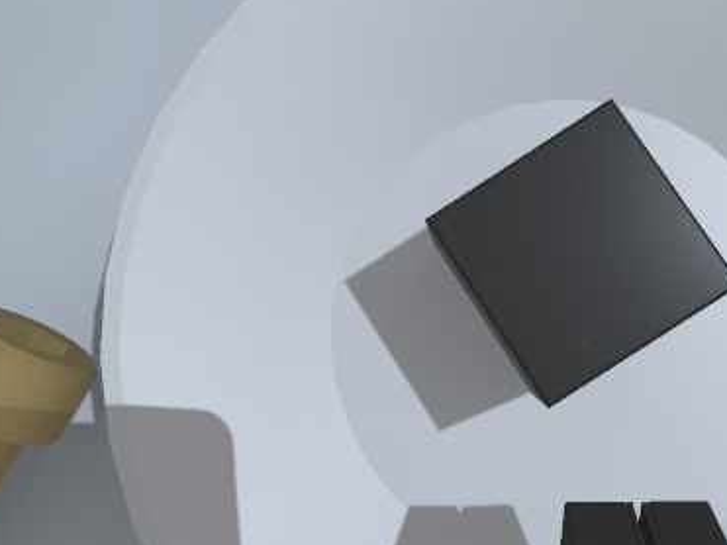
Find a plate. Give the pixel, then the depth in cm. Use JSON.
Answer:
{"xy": [369, 367], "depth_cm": 13.7}

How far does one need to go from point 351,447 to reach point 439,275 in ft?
0.111

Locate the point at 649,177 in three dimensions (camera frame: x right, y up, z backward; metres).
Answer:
(0.039, 0.013, -0.103)

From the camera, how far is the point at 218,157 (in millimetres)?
129

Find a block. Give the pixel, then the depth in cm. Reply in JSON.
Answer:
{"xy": [579, 253], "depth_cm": 10.4}

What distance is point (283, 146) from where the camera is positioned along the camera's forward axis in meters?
0.132

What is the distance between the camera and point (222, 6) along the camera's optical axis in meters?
0.151

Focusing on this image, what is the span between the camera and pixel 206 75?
0.125 m

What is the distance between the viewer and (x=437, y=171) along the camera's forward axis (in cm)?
13.8

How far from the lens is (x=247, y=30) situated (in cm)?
12.5

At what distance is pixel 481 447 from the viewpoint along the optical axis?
0.439 ft

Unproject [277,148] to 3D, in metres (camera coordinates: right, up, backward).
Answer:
(-0.014, 0.021, -0.132)

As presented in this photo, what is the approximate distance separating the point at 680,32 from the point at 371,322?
2.83 inches

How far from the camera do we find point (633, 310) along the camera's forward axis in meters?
0.102
